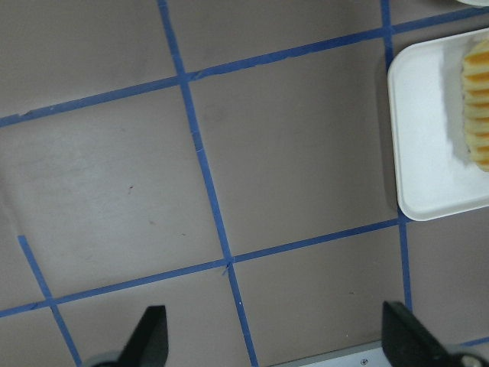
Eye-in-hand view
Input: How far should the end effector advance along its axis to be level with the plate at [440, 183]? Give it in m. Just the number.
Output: 0.307
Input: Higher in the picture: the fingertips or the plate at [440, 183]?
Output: the plate at [440, 183]
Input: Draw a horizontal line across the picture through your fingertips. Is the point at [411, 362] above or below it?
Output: below
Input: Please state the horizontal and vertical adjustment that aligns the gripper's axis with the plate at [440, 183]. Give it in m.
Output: right: 0.242, up: 0.029
